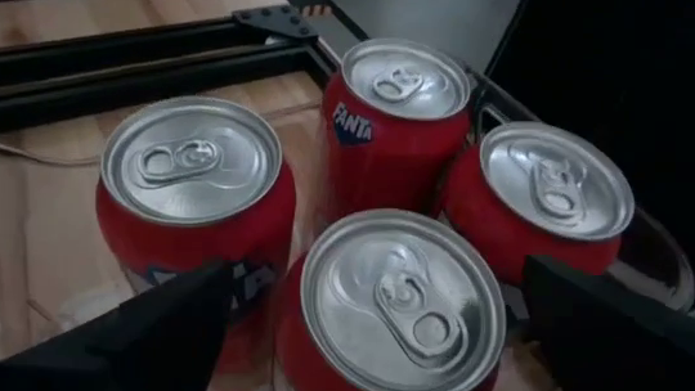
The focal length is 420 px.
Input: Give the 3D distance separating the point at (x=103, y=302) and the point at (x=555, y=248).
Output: Approx. 217 mm
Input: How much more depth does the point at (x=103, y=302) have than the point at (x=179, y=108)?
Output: Approx. 73 mm
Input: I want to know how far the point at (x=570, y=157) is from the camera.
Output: Approx. 157 mm
